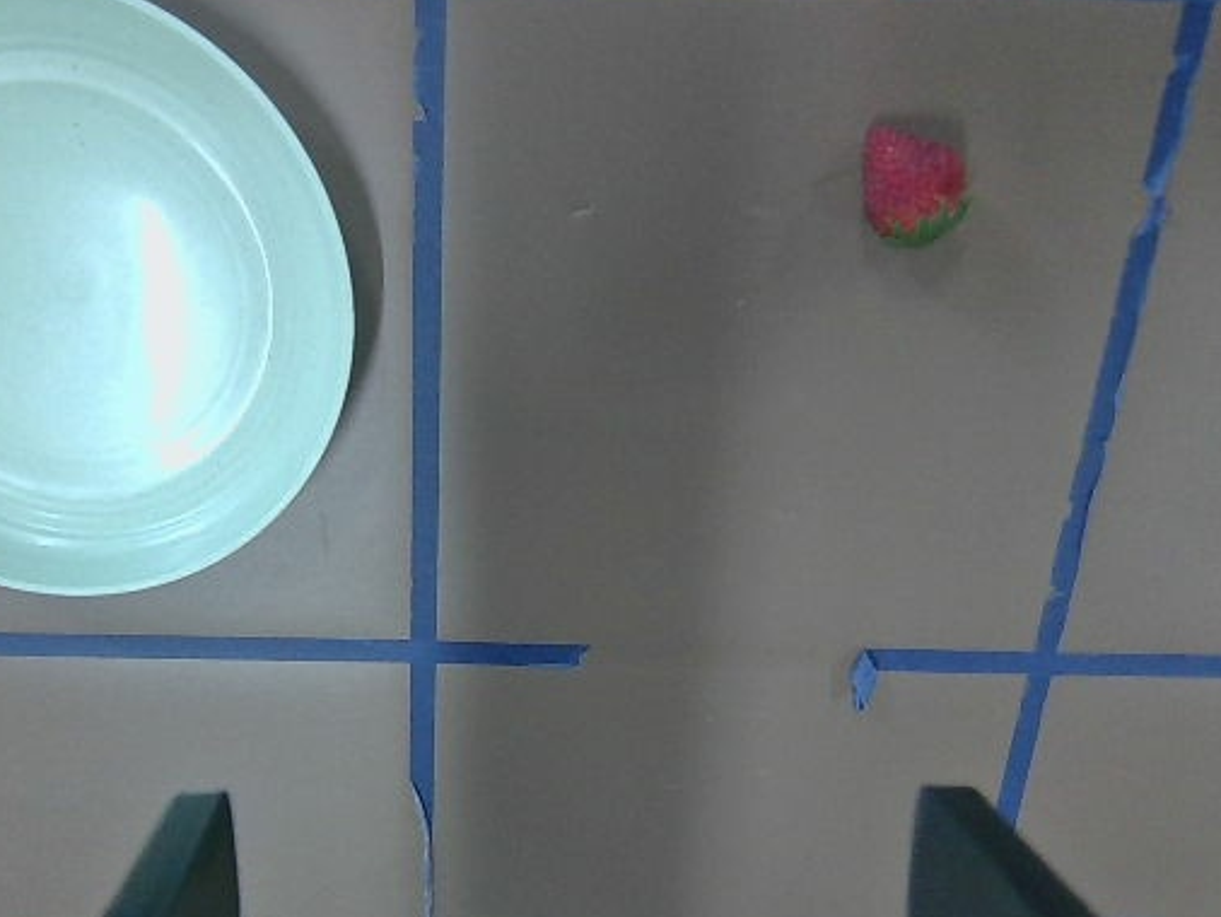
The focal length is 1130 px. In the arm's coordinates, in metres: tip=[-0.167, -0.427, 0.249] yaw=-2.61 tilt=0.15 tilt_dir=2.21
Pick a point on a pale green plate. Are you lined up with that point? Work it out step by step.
Pale green plate: pixel (39, 264)
Where the gripper would land: (524, 403)
Error right in the picture ≈ -0.160 m
Error up in the picture ≈ 0.051 m
Picture right, in the arm's axes = (cos(yaw), sin(yaw)) = (cos(-2.61), sin(-2.61)) = (-0.862, -0.507)
Picture up, in the arm's axes = (-sin(yaw), cos(yaw)) = (0.507, -0.862)
Move = error right · picture right + error up · picture up = -0.160 · (-0.862, -0.507) + 0.051 · (0.507, -0.862) = (0.164, 0.037) m
Target = tip + move = (-0.167, -0.427) + (0.164, 0.037) = (-0.003, -0.390) m
Length of the move = √(0.164² + 0.037²) = 0.168 m
Lined up (within 0.02 m)? 0.168 ≥ 0.02, so no
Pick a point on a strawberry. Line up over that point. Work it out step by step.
Strawberry: pixel (913, 174)
Where the gripper would land: (524, 403)
Error right in the picture ≈ 0.119 m
Error up in the picture ≈ 0.076 m
Picture right, in the arm's axes = (cos(yaw), sin(yaw)) = (cos(-2.61), sin(-2.61)) = (-0.862, -0.507)
Picture up, in the arm's axes = (-sin(yaw), cos(yaw)) = (0.507, -0.862)
Move = error right · picture right + error up · picture up = 0.119 · (-0.862, -0.507) + 0.076 · (0.507, -0.862) = (-0.064, -0.126) m
Target = tip + move = (-0.167, -0.427) + (-0.064, -0.126) = (-0.231, -0.553) m
Length of the move = √((-0.064)² + (-0.126)²) = 0.141 m
Already lined up (within 0.02 m)? 0.141 ≥ 0.02, so no
